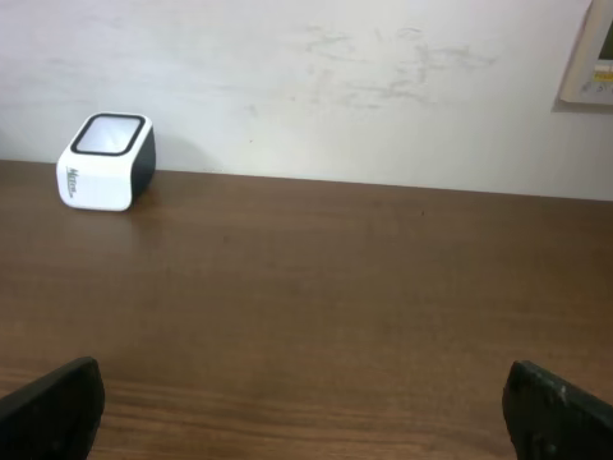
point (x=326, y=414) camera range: 28.0 cm.
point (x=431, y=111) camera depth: 59.1 cm.
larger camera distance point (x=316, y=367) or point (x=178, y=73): Point (x=178, y=73).
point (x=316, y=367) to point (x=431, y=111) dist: 42.3 cm.
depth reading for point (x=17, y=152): 63.0 cm.
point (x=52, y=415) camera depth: 7.6 cm.
